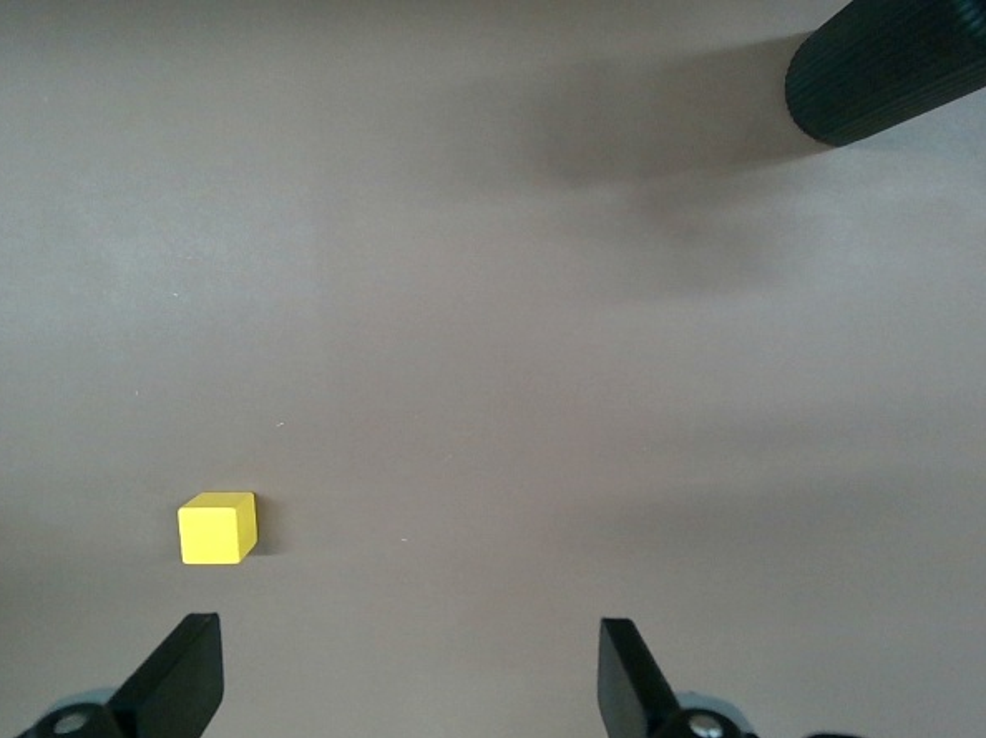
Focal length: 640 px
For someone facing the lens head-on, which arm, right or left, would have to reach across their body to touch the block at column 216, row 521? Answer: left
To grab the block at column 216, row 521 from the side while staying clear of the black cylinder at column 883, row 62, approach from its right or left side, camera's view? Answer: left
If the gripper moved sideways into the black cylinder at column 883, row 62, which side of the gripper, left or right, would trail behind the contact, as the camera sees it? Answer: left
